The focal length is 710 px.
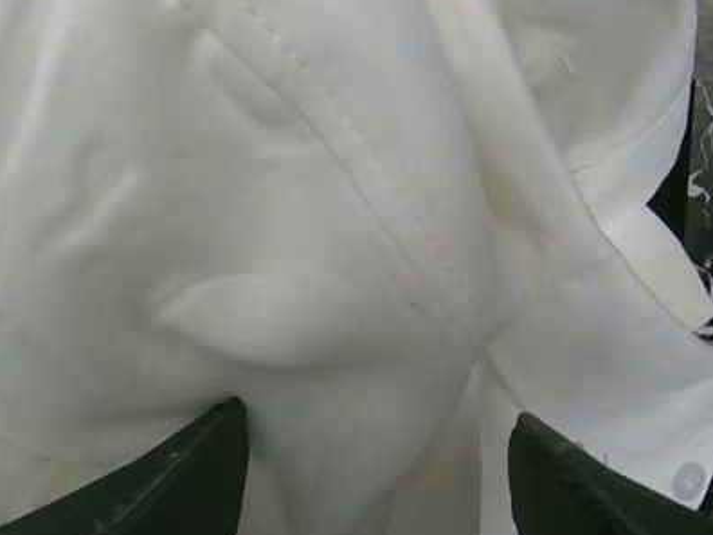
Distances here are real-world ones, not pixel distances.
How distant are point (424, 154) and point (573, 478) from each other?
0.065 metres

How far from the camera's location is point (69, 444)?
0.146 m

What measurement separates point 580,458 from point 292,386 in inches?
2.41

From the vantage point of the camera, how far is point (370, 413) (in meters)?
0.147

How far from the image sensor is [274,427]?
15.0 centimetres

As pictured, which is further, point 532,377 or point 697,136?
point 697,136

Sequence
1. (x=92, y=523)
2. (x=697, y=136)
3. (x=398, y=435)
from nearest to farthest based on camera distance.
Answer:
1. (x=92, y=523)
2. (x=398, y=435)
3. (x=697, y=136)

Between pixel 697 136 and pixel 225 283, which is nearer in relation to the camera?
pixel 225 283

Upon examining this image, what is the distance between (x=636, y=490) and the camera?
97 millimetres

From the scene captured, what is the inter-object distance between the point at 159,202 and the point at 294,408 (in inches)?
1.95

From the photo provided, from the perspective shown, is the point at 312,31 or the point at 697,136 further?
the point at 697,136

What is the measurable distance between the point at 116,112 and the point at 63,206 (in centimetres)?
2.0

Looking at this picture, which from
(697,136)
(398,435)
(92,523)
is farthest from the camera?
(697,136)

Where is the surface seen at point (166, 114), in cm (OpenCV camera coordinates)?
(-3.4, -2.7, 13.1)

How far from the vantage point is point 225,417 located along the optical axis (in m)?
0.137

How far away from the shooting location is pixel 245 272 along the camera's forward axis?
0.457ft

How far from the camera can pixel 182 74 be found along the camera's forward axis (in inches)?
5.07

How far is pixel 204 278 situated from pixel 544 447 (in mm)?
73

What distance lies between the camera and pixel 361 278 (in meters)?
0.139

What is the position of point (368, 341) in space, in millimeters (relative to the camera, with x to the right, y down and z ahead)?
(2, 15, 142)

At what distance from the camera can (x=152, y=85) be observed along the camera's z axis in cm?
12.9

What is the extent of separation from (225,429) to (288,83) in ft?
0.213

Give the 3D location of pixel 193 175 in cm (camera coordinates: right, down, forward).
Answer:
(-3.0, -1.7, 13.5)
